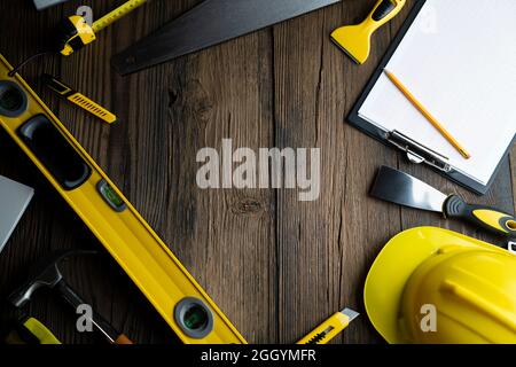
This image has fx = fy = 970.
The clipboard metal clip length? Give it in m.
0.11 metres
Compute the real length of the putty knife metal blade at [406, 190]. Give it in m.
0.10 metres
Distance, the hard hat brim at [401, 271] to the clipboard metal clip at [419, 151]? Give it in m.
0.18 metres
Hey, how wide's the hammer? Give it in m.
0.13 metres
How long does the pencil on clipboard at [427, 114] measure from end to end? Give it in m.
0.18 metres
